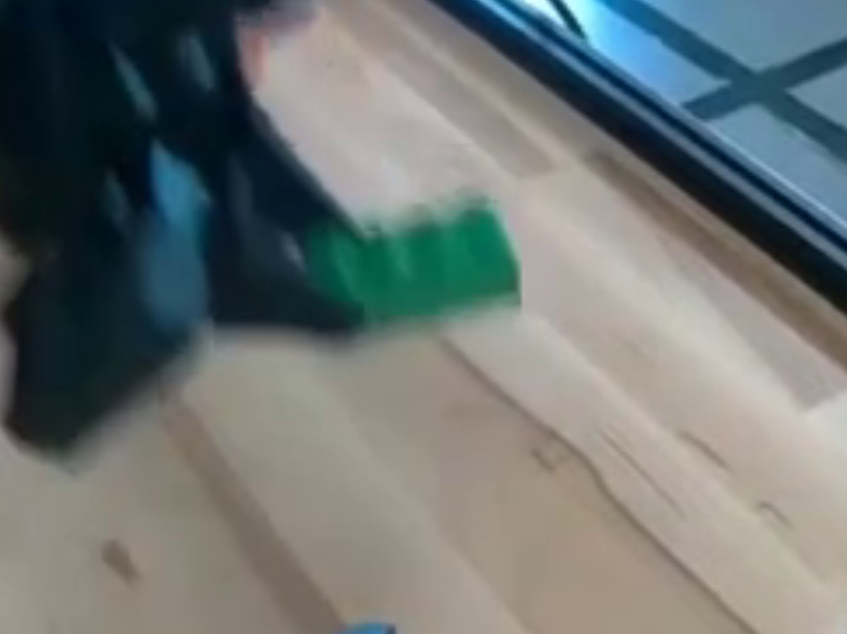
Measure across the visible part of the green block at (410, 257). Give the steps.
Real size: about 3.0 cm
Endpoints: (403, 223), (424, 315)
Size in pixels = sqrt((424 - 403)^2 + (315 - 223)^2) = 94 px
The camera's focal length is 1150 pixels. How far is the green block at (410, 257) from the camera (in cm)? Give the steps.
Distance = focal length * real size / size in pixels = 1150 * 3.0 / 94 = 36.7 cm
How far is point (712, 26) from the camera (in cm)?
215.6
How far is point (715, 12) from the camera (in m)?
2.19
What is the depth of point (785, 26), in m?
2.16
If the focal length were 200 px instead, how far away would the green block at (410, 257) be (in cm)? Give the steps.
Distance = focal length * real size / size in pixels = 200 * 3.0 / 94 = 6.4 cm
